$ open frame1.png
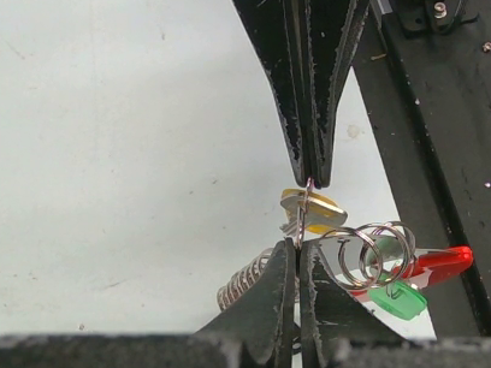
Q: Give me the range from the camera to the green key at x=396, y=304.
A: Close to 204 mm.
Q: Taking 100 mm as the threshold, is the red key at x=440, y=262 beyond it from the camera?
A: Yes.
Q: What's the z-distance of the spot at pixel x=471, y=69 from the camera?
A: Around 383 mm.
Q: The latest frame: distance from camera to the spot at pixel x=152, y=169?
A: 398 mm, roughly.
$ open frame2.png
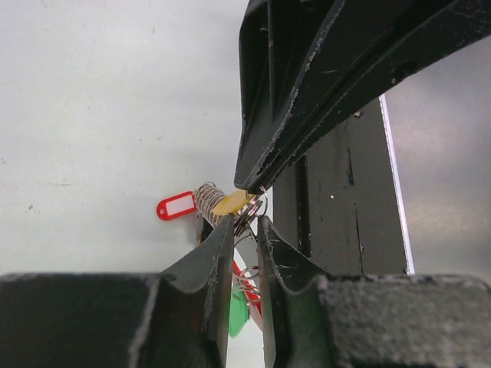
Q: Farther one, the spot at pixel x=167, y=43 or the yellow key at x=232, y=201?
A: My answer is the spot at pixel x=167, y=43.
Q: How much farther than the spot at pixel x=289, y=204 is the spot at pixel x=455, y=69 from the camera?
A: Looks like 142 mm.
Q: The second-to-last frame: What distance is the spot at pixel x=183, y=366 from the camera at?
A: That's 34 mm.
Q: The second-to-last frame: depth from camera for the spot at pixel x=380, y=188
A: The spot at pixel x=380, y=188 sits about 357 mm away.
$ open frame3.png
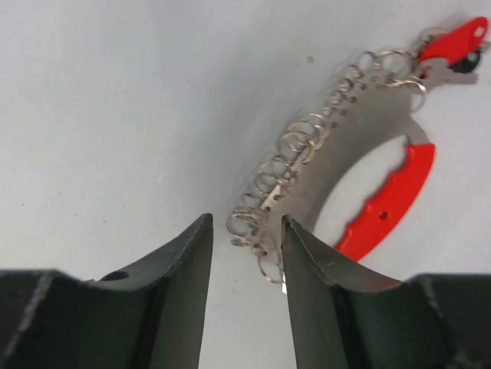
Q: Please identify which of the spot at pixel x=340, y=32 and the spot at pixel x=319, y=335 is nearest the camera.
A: That's the spot at pixel x=319, y=335.
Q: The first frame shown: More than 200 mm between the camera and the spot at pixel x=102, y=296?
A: Yes.
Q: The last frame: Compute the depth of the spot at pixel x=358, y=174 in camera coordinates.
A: It's 214 mm away.
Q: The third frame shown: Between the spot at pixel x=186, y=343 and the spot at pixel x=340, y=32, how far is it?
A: roughly 197 mm
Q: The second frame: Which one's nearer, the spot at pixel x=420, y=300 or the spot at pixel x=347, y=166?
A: Going with the spot at pixel x=420, y=300.
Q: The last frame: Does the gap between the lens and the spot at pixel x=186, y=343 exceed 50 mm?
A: Yes.
